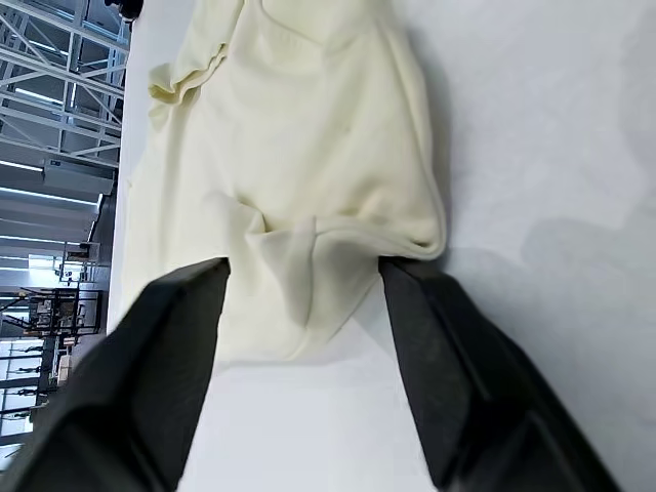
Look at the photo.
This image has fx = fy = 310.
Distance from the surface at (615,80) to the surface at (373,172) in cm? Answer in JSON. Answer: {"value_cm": 5.7}
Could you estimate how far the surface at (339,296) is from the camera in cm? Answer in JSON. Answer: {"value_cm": 10.0}
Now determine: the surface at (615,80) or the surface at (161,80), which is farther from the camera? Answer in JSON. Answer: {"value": "surface at (161,80)"}
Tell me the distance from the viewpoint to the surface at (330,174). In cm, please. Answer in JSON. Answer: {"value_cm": 11.1}
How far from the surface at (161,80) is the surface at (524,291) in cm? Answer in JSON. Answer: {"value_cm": 38.9}
